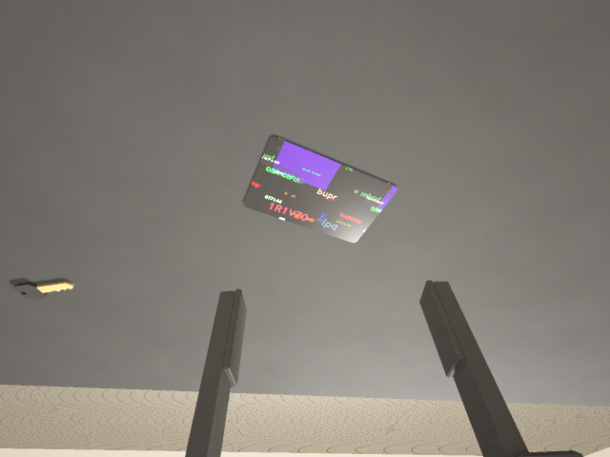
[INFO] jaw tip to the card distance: 9 centimeters
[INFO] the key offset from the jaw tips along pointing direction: 9 centimeters
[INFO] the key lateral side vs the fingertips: left
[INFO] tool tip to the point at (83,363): 36 centimeters
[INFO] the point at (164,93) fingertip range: 13 centimeters
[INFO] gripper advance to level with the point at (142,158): 9 centimeters
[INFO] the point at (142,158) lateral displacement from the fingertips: left by 10 centimeters
